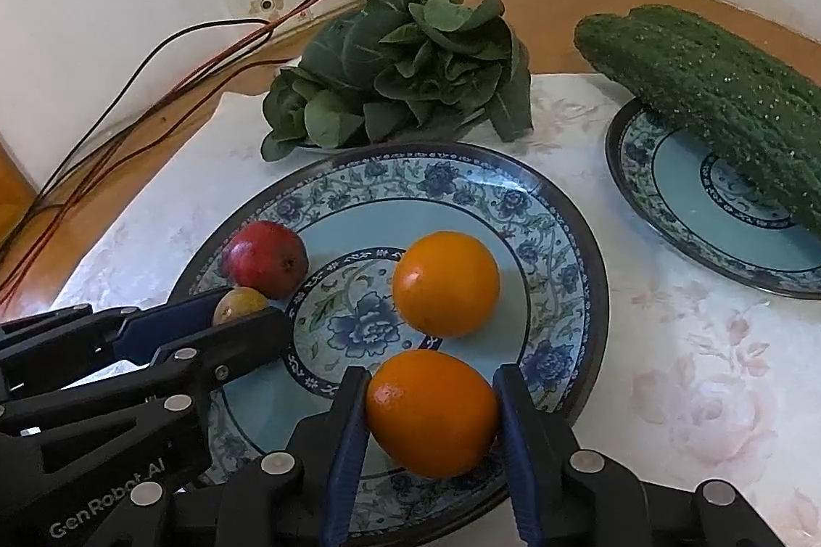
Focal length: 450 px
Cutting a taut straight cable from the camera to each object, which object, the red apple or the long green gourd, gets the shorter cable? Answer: the long green gourd
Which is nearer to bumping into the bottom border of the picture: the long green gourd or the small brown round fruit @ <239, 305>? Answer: the small brown round fruit
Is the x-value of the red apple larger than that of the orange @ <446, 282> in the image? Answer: no
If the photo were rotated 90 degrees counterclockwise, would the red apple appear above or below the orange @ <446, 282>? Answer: below
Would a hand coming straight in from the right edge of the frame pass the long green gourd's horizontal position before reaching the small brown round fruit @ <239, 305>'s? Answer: yes
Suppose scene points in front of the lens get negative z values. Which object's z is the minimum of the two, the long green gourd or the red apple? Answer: the red apple
